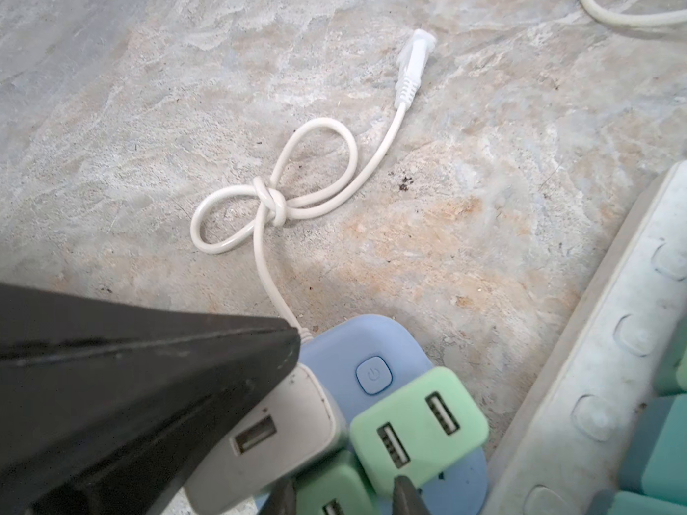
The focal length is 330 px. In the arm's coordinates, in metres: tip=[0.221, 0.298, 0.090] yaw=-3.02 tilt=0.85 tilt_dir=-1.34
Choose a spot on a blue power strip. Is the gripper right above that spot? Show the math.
Blue power strip: pixel (392, 349)
Where the gripper would land: (341, 493)
Error right in the image ≈ 0.018 m
Error up in the image ≈ 0.046 m
Image right, in the arm's axes = (cos(yaw), sin(yaw)) = (cos(-3.02), sin(-3.02)) = (-0.993, -0.121)
Image up, in the arm's axes = (-sin(yaw), cos(yaw)) = (0.121, -0.993)
Move = error right × image right + error up × image up = 0.018 × (-0.993, -0.121) + 0.046 × (0.121, -0.993) = (-0.012, -0.048) m
Target = tip + move = (0.221, 0.298) + (-0.012, -0.048) = (0.209, 0.250) m
Length of the move = √((-0.012)² + (-0.048)²) = 0.049 m
Lined up (within 0.02 m)? 0.049 ≥ 0.02, so no
